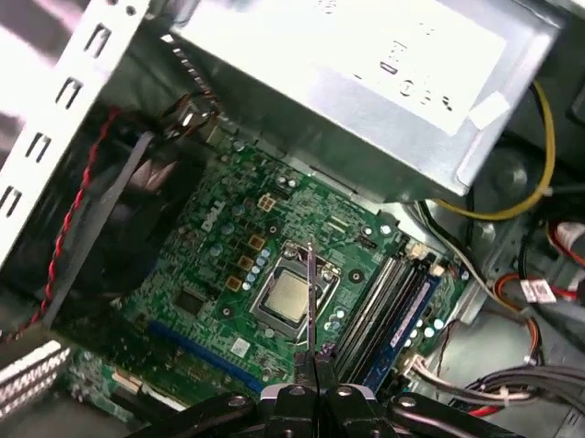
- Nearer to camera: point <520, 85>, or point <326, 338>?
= point <520, 85>
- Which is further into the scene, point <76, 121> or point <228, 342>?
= point <228, 342>
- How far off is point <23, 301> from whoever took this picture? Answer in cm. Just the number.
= 14.8
